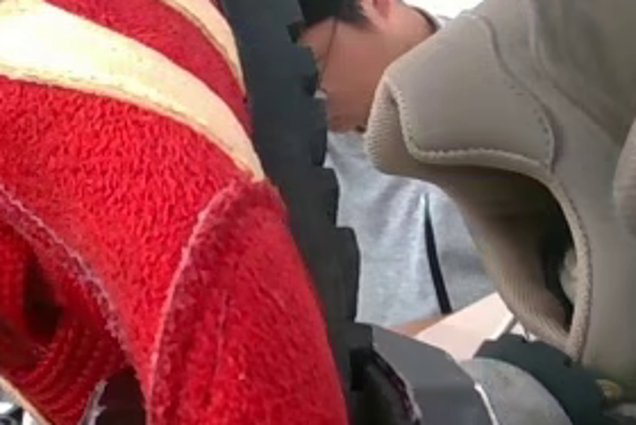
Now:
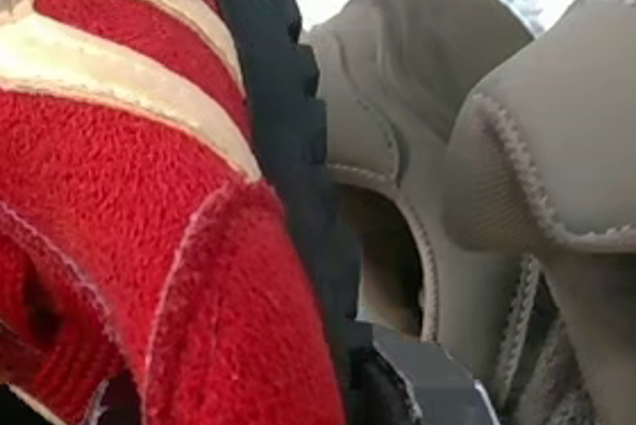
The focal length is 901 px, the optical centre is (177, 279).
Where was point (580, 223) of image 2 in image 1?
out of view
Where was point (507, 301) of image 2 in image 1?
out of view
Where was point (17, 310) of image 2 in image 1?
on the gripper
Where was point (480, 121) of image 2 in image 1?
out of view
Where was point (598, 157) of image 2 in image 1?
out of view
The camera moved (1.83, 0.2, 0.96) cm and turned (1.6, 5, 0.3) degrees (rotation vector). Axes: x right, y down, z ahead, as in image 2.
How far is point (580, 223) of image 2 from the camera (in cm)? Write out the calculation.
Same point in image 1: out of view, so can't triangulate
Depth ≈ 12.8 cm
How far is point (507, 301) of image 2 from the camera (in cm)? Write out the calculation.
Same point in image 1: out of view, so can't triangulate
Depth ≈ 20.2 cm
